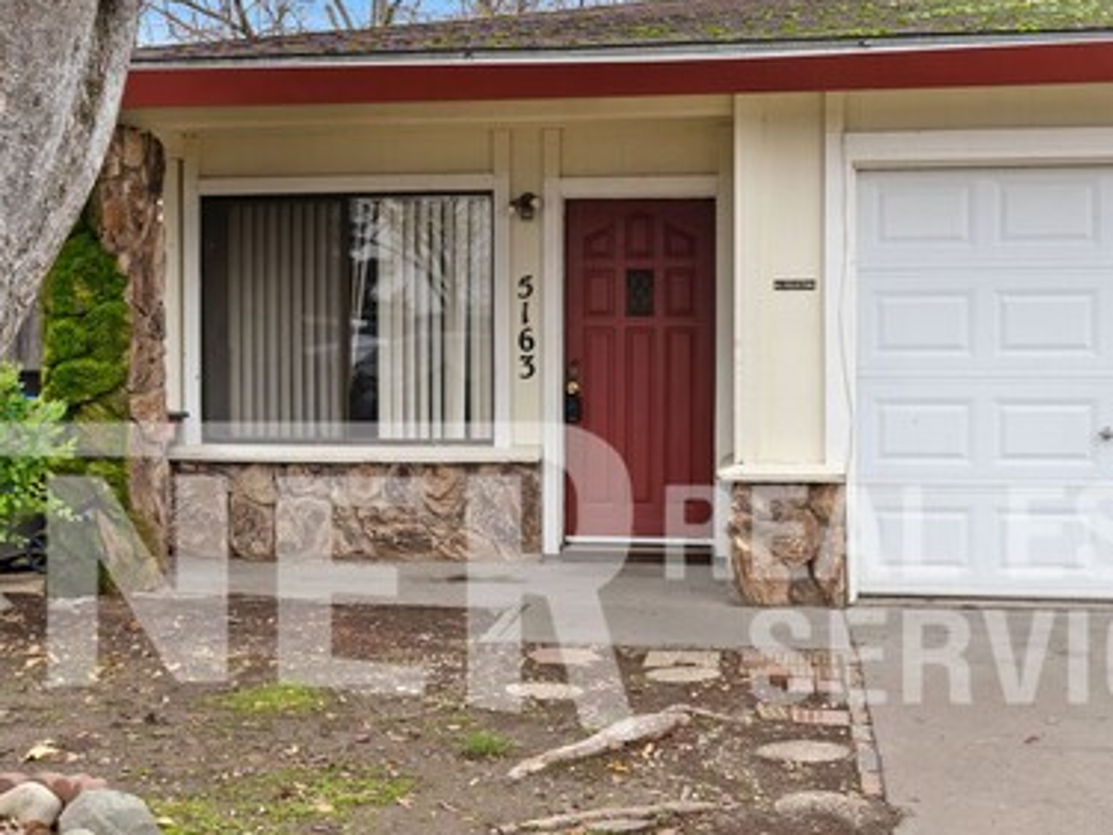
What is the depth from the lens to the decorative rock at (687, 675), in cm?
530.9
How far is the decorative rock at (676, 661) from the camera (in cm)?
559.4
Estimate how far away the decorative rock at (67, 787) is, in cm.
316.0
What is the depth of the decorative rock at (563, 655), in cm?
560.2
